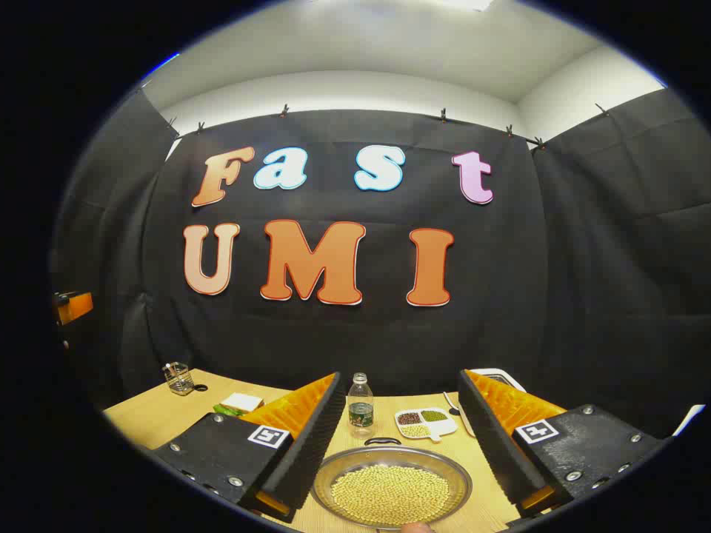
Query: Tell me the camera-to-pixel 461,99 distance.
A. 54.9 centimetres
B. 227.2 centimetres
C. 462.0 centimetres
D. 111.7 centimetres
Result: D. 111.7 centimetres
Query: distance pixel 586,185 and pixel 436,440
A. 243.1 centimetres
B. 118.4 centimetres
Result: B. 118.4 centimetres
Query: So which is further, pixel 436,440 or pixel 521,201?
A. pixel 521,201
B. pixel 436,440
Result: A. pixel 521,201
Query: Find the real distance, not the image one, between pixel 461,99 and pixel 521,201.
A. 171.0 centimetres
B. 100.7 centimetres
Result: B. 100.7 centimetres
